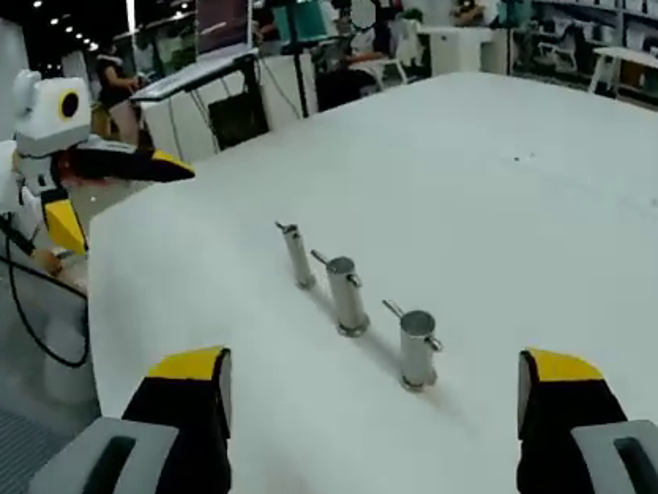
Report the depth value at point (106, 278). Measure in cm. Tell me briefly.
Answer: Looking through the camera, point (106, 278) is about 37.1 cm away.
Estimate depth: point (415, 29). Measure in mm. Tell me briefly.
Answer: The range from the camera to point (415, 29) is 3127 mm.
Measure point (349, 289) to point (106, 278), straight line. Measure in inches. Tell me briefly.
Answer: The distance from point (349, 289) to point (106, 278) is 13.4 in.
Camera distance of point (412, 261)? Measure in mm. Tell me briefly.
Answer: Along the camera's viewing axis, point (412, 261) is 310 mm out.
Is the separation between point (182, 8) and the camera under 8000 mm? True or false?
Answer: True.
